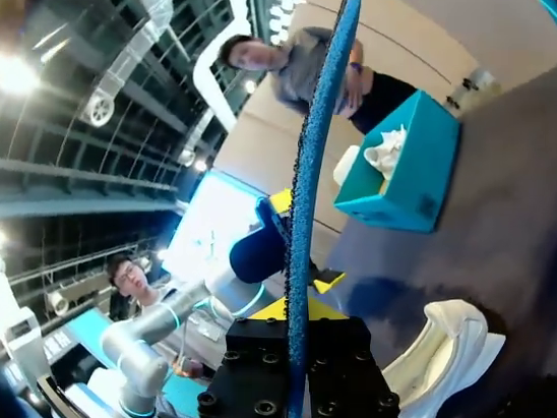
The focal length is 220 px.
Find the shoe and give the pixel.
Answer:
(446,359)

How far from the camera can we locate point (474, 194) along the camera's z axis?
10.44 inches

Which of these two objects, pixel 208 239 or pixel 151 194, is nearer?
pixel 208 239

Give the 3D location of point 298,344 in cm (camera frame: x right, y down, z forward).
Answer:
(0.6, 4.9, 6.6)

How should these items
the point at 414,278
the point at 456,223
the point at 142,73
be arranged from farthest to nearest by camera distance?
1. the point at 142,73
2. the point at 414,278
3. the point at 456,223

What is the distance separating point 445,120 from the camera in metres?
0.358

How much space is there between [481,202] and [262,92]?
2.223 m

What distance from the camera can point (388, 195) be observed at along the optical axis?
35.0 centimetres

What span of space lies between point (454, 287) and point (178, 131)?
6.588m

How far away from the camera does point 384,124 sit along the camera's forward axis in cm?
56.8

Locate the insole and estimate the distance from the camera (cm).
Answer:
[315, 163], 6.7 cm

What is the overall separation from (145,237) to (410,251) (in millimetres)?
7287

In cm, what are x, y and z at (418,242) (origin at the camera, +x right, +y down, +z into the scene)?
(29.8, 7.0, 38.6)

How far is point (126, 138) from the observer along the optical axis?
397.9 cm

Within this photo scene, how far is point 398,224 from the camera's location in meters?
0.444

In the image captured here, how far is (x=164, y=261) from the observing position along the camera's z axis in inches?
70.16

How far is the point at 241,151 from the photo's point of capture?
2.084m

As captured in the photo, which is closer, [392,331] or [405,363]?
[405,363]

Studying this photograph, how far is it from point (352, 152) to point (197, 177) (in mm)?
5585
